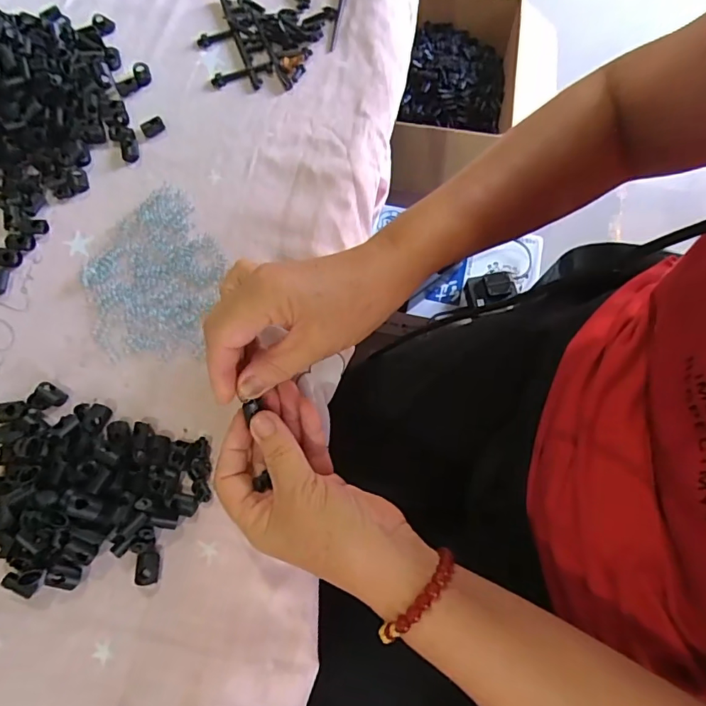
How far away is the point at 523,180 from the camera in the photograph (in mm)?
315

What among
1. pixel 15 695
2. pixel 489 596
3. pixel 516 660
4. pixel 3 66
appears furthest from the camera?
pixel 3 66

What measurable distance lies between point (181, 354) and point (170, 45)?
1.077 feet

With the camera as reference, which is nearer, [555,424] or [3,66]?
[555,424]

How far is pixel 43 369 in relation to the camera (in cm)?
37.3

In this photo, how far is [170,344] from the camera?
37.2cm

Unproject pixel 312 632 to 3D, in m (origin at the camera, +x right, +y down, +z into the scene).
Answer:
(-0.026, 0.183, 0.314)

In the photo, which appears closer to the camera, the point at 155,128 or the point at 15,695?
the point at 15,695

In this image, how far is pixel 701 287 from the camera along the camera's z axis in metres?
0.248

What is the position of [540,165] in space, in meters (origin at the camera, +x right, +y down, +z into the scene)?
(0.123, -0.123, 0.315)

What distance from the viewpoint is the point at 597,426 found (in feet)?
1.083

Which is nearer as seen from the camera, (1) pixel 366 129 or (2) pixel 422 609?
(2) pixel 422 609

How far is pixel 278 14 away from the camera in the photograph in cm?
48.1

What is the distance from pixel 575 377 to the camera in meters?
0.356

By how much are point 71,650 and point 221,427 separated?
16.9cm

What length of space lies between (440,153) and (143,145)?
571 mm

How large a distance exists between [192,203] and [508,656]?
39.8 centimetres

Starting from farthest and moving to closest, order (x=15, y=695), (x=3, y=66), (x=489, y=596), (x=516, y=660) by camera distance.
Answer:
(x=3, y=66) → (x=15, y=695) → (x=489, y=596) → (x=516, y=660)

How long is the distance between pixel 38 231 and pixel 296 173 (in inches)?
8.83

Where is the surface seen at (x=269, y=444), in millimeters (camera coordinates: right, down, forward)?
(-53, 58, 303)

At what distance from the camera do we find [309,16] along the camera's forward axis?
1.566 ft

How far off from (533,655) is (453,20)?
3.869ft

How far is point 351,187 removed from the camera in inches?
16.29
